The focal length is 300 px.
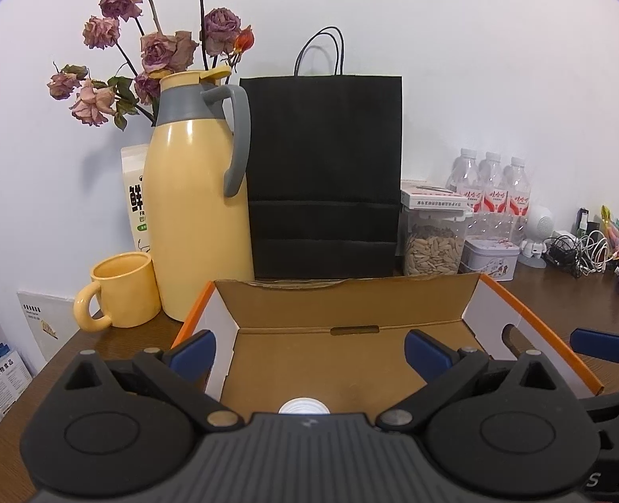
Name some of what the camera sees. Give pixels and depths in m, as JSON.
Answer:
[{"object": "black paper bag", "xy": [325, 176], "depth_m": 0.448}, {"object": "yellow jug", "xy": [197, 208], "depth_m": 0.318}, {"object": "yellow mug", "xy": [122, 290], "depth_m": 0.325}]

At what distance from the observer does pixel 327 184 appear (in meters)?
0.45

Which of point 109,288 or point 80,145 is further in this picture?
point 80,145

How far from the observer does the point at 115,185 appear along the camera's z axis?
56.8 cm

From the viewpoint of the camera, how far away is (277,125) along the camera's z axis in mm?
428

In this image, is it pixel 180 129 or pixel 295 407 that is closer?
pixel 295 407

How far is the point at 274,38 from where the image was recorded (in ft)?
1.50

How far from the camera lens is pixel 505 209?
50.4 cm

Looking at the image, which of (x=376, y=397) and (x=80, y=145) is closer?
(x=376, y=397)

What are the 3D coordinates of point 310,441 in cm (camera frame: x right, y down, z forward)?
(0.0, 3.9, 5.2)

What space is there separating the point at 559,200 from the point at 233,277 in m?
0.76

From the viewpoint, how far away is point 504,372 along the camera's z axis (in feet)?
0.25

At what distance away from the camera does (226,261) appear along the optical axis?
0.35m

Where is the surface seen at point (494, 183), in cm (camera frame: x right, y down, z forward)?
(37.7, -14.2, 51.1)

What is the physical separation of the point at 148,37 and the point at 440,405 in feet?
1.53

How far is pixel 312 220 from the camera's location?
1.537 ft

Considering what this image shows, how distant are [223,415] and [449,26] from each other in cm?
68.7

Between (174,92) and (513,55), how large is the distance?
2.195 ft
